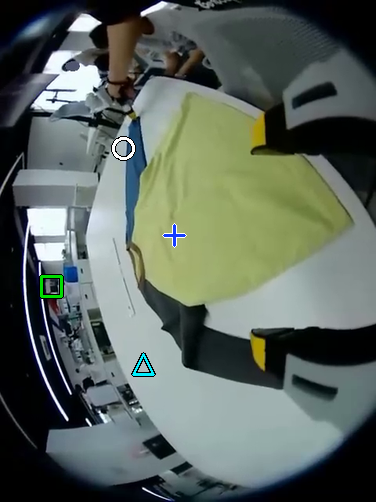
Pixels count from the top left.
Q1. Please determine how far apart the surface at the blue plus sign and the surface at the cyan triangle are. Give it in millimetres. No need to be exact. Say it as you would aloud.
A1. Five hundred eleven millimetres.

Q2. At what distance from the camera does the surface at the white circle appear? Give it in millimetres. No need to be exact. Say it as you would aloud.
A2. Five hundred forty millimetres.

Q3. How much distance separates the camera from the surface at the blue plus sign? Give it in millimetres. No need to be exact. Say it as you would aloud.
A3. Three hundred three millimetres.

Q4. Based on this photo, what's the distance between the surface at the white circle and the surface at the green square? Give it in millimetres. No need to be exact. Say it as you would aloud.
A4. Five thousand one hundred two millimetres.

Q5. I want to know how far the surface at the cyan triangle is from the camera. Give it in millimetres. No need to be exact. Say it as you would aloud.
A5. Four hundred seventy-eight millimetres.

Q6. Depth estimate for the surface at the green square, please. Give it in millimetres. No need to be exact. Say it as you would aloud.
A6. Three thousand six hundred two millimetres.

